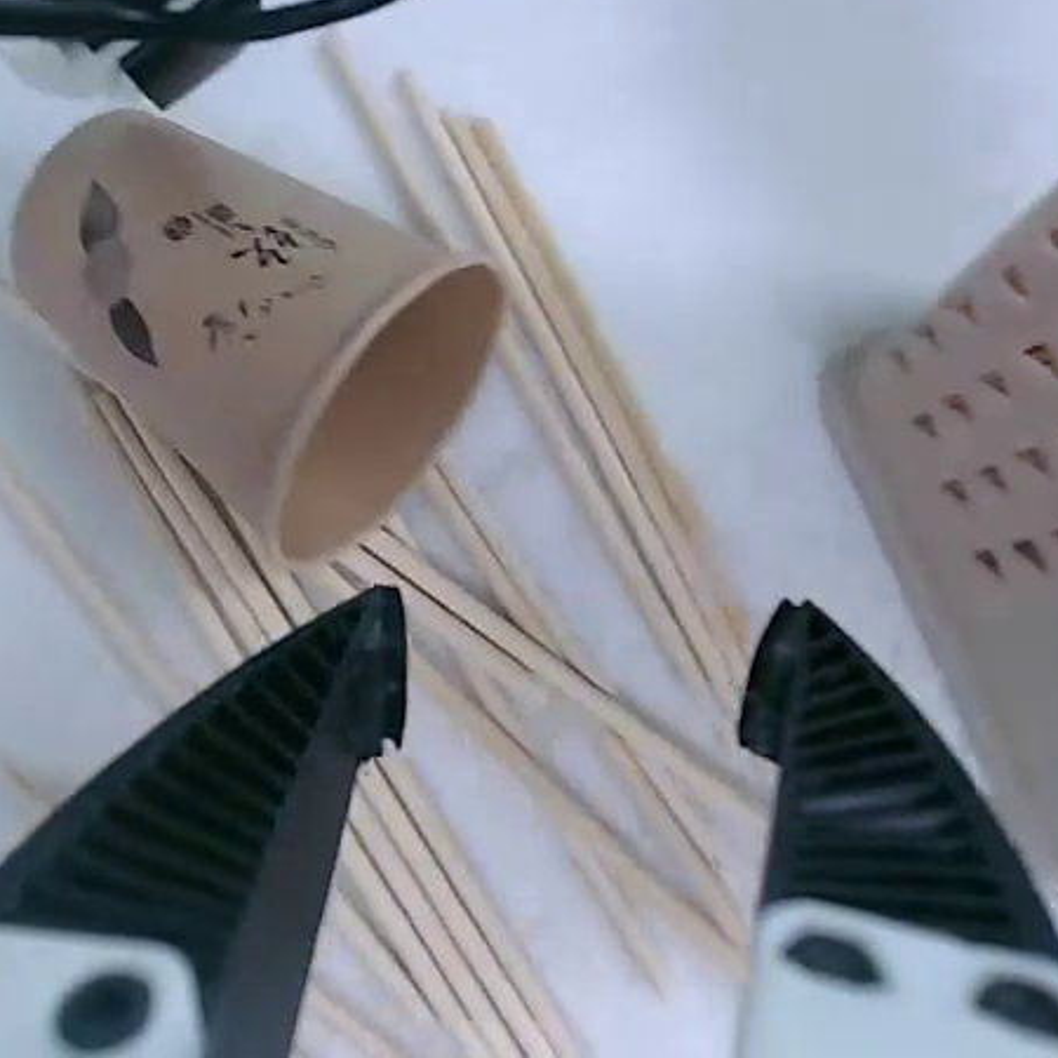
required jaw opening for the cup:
6 centimeters
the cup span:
10 centimeters
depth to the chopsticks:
25 centimeters
